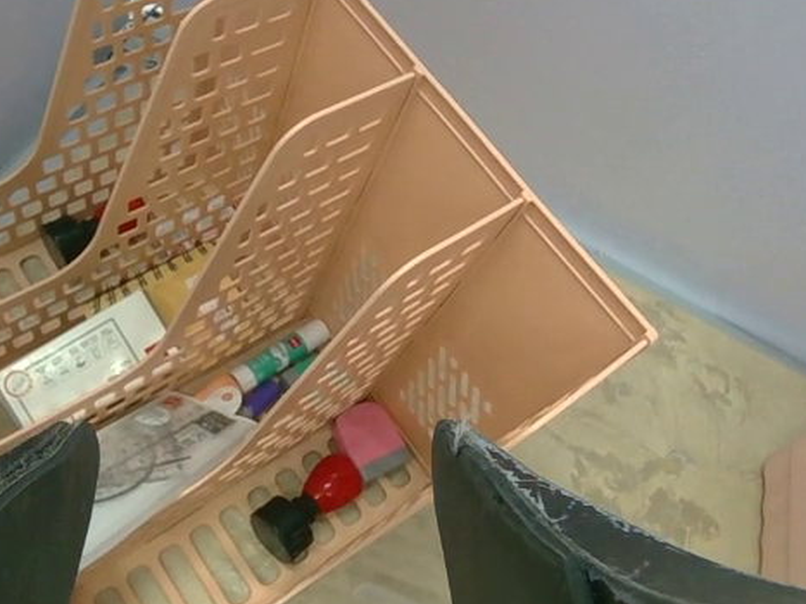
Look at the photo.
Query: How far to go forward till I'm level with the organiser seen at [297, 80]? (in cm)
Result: It's 31.3cm.
